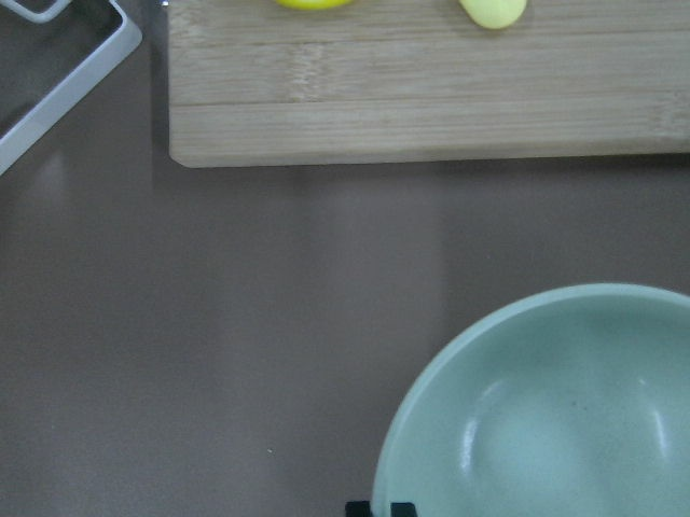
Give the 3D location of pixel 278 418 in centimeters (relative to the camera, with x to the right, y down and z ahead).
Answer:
(-2.7, 6.4, 20.3)

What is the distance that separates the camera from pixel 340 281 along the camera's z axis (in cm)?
20.3

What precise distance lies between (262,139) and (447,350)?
0.343 feet

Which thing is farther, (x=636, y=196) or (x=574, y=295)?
(x=636, y=196)

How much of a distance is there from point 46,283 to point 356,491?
0.503 feet

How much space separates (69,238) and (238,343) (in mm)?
83

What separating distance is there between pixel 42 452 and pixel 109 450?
0.029m

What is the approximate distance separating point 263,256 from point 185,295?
36 mm

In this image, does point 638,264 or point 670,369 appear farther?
point 638,264

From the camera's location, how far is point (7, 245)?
0.689 feet

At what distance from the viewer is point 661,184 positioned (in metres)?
0.197

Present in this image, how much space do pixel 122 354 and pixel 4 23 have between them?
147mm

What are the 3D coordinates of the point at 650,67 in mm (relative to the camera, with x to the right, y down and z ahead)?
(114, -73, 187)

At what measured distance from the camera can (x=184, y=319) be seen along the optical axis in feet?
0.675

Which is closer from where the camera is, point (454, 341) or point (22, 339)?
point (454, 341)

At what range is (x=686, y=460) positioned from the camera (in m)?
0.182

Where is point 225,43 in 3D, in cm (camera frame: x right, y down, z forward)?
(-4.6, -8.4, 19.2)

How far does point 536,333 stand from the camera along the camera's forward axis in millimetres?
177

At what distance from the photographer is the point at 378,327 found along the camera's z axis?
20.2cm

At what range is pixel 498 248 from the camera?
0.200 metres

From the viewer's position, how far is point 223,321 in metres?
0.205
